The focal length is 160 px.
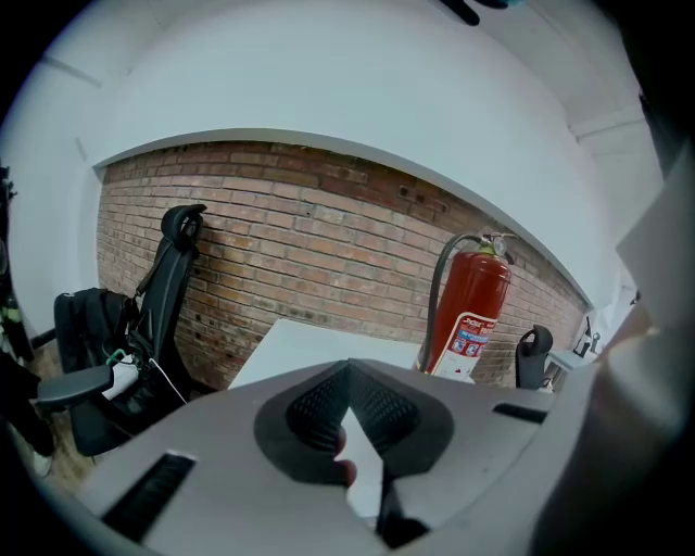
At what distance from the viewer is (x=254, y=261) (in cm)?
61.5

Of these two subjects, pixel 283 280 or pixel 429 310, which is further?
pixel 283 280

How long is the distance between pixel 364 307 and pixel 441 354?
0.417 m

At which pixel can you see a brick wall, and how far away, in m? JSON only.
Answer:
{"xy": [327, 234], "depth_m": 0.614}

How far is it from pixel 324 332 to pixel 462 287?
1.741 ft

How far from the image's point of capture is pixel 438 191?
59.9cm

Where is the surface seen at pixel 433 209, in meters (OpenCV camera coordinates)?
(0.366, -0.296, 0.614)

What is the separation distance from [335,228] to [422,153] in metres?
0.408

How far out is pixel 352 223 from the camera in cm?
61.2

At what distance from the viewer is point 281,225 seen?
0.596 metres

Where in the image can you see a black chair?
(175, 277)

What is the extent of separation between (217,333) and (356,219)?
2.778ft

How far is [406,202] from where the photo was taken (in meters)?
0.604

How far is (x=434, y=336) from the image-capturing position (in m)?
0.308

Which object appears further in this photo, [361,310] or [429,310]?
[361,310]

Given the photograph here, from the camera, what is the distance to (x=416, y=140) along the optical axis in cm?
41.9

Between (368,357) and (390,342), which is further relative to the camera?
(390,342)

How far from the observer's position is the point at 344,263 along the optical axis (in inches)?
25.20

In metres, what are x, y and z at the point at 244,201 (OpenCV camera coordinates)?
(-0.413, -0.316, 0.566)
